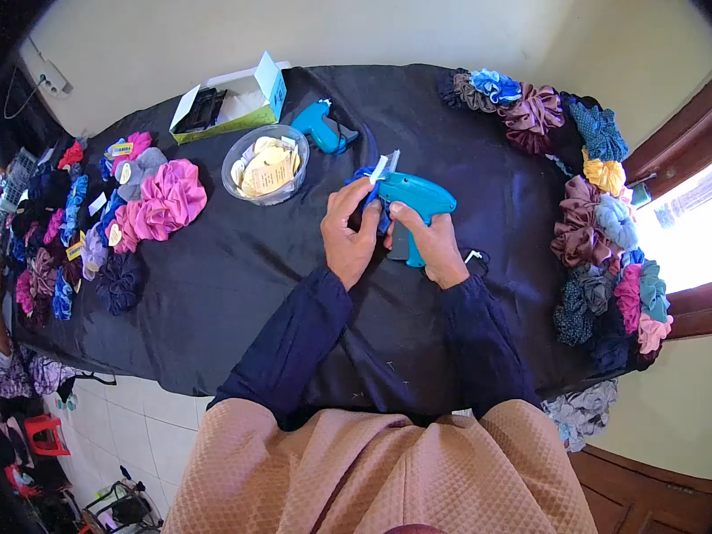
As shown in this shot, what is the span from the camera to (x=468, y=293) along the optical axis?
1.087ft

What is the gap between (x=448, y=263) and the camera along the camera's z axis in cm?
33.0

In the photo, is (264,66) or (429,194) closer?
(429,194)

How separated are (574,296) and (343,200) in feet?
1.317

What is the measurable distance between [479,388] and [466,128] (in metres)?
0.483

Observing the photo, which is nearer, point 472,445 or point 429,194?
point 472,445

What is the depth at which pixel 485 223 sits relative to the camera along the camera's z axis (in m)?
0.414

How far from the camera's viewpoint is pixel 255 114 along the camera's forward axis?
438mm

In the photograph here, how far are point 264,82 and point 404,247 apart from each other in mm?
392

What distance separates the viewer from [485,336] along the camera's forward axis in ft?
1.062

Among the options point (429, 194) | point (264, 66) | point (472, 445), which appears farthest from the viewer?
point (264, 66)

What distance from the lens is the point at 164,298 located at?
40.4 centimetres

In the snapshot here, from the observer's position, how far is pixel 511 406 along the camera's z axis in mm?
276

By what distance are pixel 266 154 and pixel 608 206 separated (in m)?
0.610

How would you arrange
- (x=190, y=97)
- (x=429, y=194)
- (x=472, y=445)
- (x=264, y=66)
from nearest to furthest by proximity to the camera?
(x=472, y=445), (x=429, y=194), (x=264, y=66), (x=190, y=97)

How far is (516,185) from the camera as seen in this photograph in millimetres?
437

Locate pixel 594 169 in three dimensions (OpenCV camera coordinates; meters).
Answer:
(0.455, -0.196, 0.352)

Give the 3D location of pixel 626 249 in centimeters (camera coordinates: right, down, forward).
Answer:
(49.3, -3.8, 31.3)

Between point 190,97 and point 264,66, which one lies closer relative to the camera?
point 264,66

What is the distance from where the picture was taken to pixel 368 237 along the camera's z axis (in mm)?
336

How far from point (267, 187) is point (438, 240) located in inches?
10.94

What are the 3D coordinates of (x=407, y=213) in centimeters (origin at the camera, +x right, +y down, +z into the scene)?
(6.4, -6.7, 33.5)

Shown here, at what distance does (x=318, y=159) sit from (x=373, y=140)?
0.105m
